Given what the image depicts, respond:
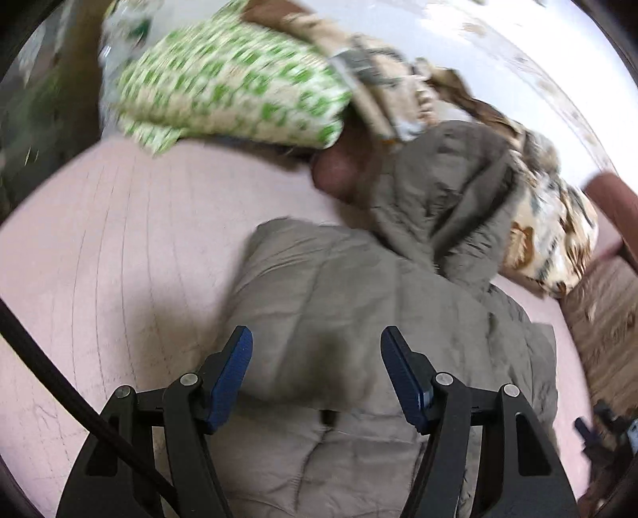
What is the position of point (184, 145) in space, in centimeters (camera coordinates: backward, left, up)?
(-38.7, 26.0, 23.5)

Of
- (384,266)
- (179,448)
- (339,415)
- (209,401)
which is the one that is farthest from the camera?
(384,266)

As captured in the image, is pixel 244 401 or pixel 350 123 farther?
pixel 350 123

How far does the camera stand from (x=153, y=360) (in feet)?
0.547

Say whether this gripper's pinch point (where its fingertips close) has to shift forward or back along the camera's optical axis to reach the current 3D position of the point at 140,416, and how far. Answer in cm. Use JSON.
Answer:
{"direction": "back", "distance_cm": 7.6}

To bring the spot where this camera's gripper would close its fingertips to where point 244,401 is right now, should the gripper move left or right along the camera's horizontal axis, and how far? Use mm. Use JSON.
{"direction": "left", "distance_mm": 52}

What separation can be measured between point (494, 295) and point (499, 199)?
16.7 centimetres

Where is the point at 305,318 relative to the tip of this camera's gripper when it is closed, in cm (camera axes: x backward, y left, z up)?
(-4.0, 0.9, -0.3)

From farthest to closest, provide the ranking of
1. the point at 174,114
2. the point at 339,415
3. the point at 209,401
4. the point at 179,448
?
the point at 174,114 → the point at 339,415 → the point at 209,401 → the point at 179,448

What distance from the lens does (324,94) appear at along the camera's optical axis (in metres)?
0.290

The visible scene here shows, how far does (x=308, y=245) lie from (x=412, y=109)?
32.5 cm

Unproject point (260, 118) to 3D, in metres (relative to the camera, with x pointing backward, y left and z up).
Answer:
(-0.322, 0.088, 0.226)

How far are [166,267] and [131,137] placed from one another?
0.395 meters

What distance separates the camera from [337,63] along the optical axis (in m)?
0.287

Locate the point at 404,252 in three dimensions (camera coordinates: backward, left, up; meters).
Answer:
(-0.313, -0.115, 0.019)

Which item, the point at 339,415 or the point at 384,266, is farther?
the point at 384,266

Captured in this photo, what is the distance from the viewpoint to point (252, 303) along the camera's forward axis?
0.179 metres

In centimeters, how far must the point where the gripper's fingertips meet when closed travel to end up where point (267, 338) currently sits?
4.7

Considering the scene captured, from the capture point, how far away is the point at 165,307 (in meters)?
0.203

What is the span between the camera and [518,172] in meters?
0.299

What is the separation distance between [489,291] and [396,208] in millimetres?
217

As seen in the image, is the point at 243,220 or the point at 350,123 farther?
the point at 350,123

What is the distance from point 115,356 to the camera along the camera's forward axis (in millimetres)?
152

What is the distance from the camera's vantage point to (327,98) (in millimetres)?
292

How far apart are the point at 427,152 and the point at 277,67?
251mm

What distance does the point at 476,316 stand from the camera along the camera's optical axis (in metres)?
0.227

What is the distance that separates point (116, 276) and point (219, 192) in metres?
0.197
